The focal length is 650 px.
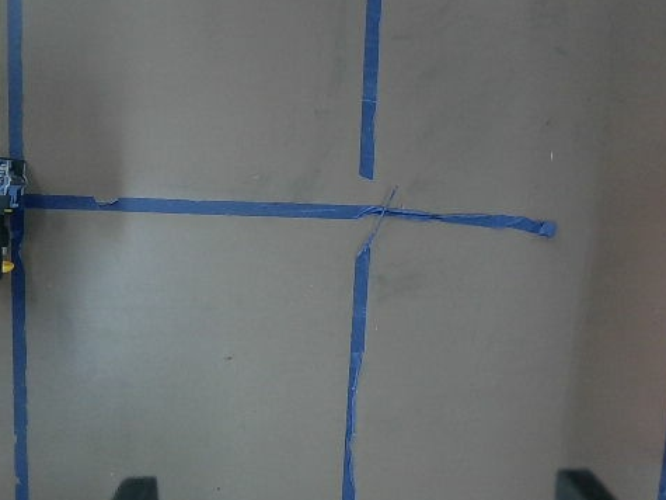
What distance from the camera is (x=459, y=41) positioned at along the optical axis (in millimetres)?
442

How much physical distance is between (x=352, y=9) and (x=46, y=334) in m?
0.312

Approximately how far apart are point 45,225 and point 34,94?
0.089m

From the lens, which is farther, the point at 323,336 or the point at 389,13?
the point at 323,336

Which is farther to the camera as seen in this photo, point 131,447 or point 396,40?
point 131,447

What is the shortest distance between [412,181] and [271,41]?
13.5 cm

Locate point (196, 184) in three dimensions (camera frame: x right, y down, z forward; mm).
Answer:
(-94, -45, 448)

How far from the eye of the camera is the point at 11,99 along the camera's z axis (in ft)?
1.424

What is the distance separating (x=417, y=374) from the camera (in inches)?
18.71

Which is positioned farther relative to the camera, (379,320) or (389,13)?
(379,320)

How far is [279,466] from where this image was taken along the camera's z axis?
0.481 m

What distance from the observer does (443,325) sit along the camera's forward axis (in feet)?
1.544

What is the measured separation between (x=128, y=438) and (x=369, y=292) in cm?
20.7

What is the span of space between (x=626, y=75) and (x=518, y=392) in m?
0.233

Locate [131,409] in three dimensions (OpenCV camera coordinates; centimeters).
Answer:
(-14.8, 11.6, 46.9)

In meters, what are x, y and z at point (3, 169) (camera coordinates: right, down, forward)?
(-0.214, -0.052, 0.414)

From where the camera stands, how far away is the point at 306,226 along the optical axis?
45.6 cm

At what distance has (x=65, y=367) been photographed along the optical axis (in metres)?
0.462

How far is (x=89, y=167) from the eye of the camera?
443mm

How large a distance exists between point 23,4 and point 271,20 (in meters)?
0.166

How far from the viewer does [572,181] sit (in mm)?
460
